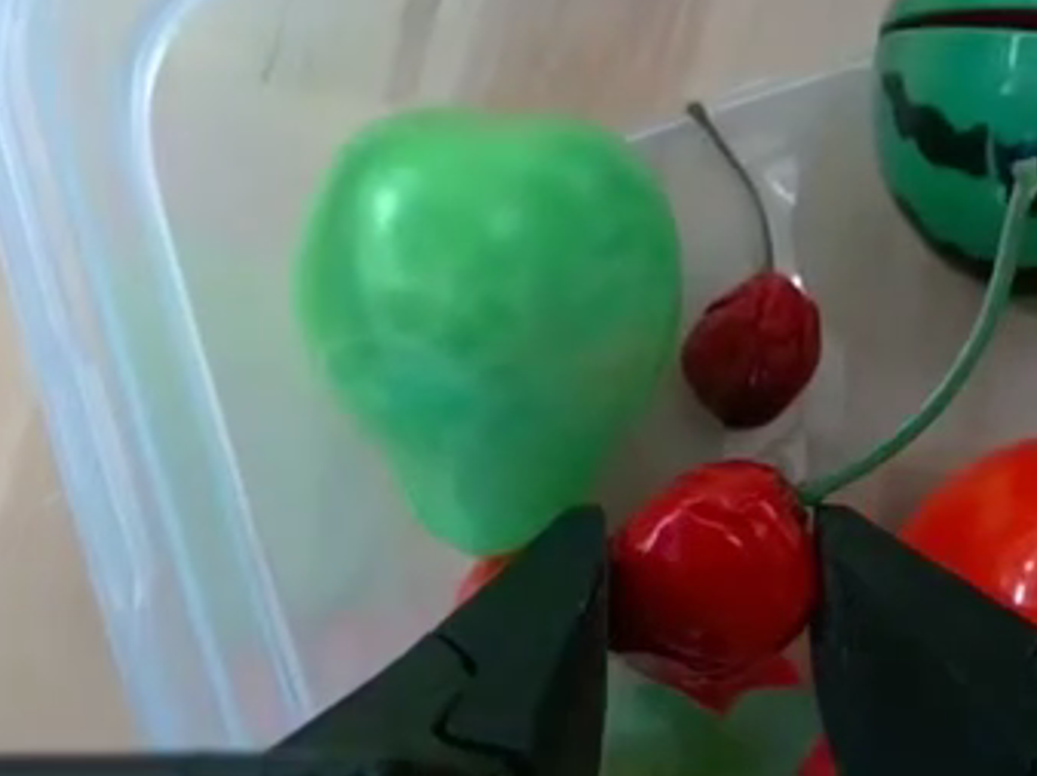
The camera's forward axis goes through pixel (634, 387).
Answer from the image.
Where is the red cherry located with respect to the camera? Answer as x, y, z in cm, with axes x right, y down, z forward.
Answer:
(0.8, 1.7, 9.6)
